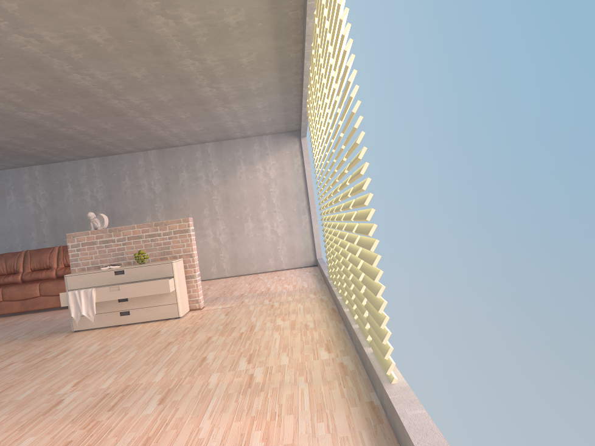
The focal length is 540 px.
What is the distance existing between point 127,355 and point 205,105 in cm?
371

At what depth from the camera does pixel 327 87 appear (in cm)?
336

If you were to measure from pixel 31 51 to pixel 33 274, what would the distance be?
5304 millimetres

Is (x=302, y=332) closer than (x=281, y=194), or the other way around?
(x=302, y=332)

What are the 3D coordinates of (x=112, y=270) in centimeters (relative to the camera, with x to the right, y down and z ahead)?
(-194, 50, 568)

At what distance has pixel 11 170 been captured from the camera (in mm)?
9770

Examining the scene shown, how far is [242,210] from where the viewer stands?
9775mm

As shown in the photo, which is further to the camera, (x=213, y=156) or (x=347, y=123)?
(x=213, y=156)

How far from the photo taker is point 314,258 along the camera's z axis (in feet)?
32.1

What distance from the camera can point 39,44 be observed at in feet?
13.6

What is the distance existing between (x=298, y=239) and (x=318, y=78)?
19.8 feet

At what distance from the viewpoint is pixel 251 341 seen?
4.08m

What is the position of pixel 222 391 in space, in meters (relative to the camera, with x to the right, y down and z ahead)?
(-0.40, 0.91, 2.91)

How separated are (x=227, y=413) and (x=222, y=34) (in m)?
3.13

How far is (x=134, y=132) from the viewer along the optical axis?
801 cm

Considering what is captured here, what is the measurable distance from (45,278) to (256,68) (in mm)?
5345

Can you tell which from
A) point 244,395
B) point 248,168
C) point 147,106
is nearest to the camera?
point 244,395

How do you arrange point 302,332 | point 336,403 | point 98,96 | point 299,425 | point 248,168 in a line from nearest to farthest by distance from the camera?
point 299,425, point 336,403, point 302,332, point 98,96, point 248,168

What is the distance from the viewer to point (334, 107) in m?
3.04

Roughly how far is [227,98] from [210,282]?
372cm

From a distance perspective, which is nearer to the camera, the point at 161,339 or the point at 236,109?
the point at 161,339

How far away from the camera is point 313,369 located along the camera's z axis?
3110mm

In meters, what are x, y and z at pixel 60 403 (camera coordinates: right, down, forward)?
(-1.36, 1.03, 3.09)
